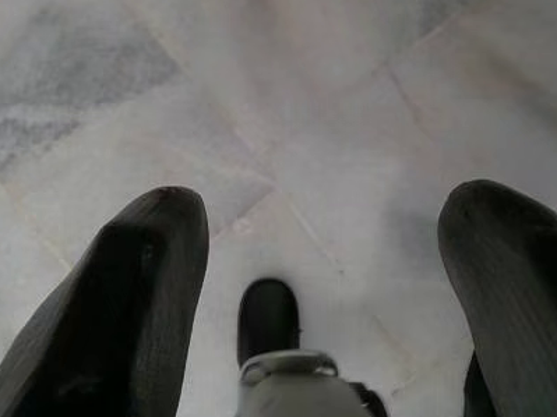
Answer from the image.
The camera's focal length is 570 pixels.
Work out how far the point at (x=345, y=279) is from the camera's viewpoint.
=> about 26.8 in
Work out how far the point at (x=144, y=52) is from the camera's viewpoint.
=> about 26.7 in
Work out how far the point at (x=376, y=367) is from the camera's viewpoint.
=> about 26.8 in
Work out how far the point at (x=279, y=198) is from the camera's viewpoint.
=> about 26.8 in
